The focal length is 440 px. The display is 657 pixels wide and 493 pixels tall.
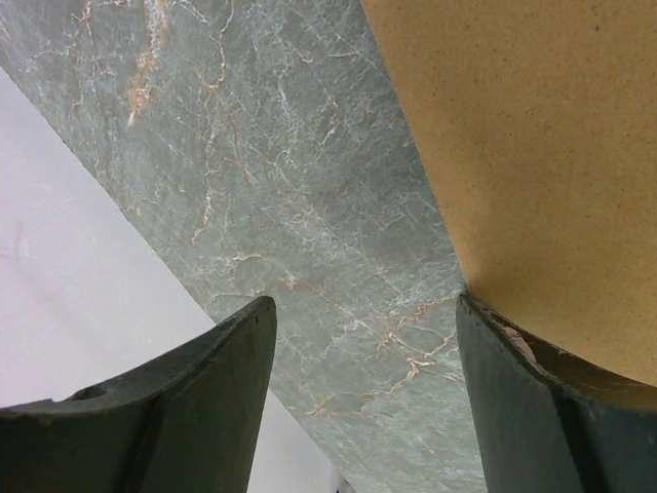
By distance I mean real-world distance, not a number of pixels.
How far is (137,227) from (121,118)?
0.090m

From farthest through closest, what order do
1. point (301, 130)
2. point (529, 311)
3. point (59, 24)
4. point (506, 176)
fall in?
point (59, 24), point (301, 130), point (529, 311), point (506, 176)

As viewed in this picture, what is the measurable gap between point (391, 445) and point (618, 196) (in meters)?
0.216

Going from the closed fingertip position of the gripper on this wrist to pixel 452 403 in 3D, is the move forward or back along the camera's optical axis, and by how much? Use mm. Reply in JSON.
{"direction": "forward", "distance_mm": 41}

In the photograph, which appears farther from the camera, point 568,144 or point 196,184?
point 196,184

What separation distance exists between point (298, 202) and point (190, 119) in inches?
2.17

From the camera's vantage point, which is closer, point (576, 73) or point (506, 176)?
point (576, 73)

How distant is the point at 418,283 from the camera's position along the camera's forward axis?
0.155 meters

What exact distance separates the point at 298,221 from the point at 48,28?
13.9cm

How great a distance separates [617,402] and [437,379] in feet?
0.429

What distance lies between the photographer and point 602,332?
11.0 centimetres

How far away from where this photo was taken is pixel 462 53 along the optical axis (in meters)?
0.093

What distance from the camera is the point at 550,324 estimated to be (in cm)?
12.0

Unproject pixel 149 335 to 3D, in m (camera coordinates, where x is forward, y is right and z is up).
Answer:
(0.368, -0.142, -0.071)

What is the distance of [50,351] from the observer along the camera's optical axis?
327 mm

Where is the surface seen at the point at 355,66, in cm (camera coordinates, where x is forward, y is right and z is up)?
(11.7, 0.7, 4.8)

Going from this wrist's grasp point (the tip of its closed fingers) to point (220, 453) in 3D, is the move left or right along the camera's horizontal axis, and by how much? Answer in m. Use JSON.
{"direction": "left", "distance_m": 0.036}

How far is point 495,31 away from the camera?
86 millimetres

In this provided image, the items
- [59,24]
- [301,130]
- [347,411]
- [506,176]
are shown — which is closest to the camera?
[506,176]

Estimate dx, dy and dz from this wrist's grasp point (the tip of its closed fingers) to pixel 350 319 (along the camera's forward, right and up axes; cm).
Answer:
(5.0, -0.3, -1.4)

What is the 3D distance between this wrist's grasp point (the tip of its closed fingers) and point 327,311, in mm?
60

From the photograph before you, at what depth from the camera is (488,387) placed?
0.360 ft

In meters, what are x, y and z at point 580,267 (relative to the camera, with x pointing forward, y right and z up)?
(0.103, 0.062, -0.005)

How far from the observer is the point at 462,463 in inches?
8.66

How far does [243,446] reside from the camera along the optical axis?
11.2 cm

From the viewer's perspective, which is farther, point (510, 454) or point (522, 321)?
point (522, 321)
